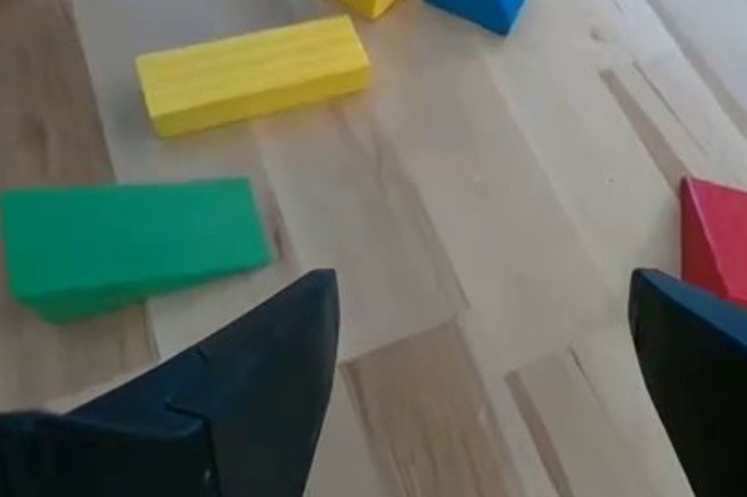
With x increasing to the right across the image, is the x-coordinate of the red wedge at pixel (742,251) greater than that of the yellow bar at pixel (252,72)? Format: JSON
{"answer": "yes"}
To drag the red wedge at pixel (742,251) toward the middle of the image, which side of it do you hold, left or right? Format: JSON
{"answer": "left"}
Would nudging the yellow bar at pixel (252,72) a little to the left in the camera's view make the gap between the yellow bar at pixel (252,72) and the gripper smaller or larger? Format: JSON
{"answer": "larger"}
